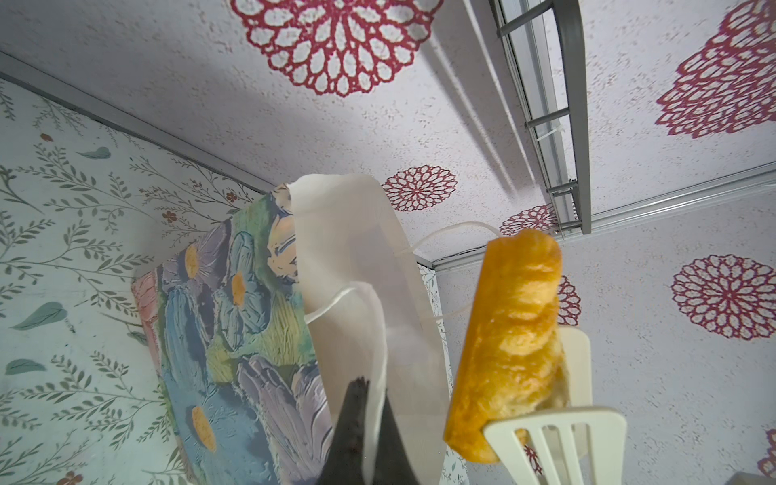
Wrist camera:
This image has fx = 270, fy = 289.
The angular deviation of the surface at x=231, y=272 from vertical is 1 deg.
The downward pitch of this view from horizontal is 31 deg.
